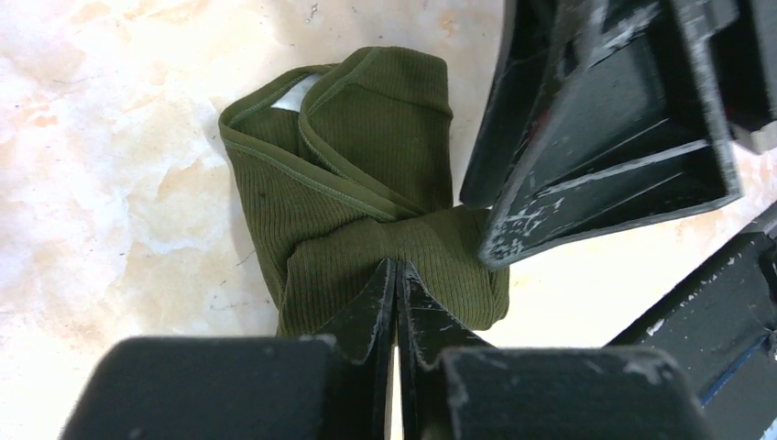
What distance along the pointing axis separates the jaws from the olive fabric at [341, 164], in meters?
0.039 meters

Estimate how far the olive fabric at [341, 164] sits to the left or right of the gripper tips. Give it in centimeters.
left by 2.2 centimeters

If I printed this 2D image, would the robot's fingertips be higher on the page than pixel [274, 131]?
no

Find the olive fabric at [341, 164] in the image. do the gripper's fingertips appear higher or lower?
lower

